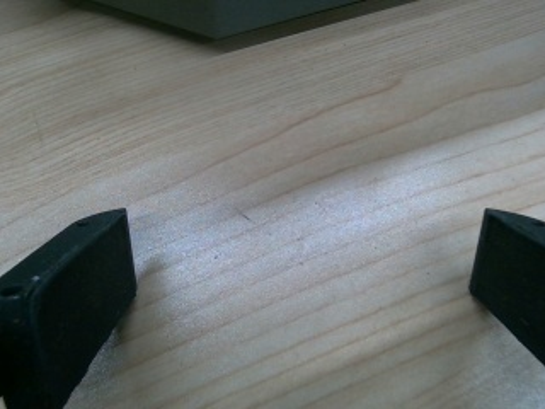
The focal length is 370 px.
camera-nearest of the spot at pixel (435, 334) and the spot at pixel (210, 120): The spot at pixel (435, 334)
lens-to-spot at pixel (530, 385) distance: 8.8 cm
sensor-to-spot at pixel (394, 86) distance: 12.9 cm
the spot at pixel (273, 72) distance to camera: 13.2 cm
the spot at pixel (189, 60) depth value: 13.3 cm
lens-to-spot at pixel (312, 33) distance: 14.1 cm
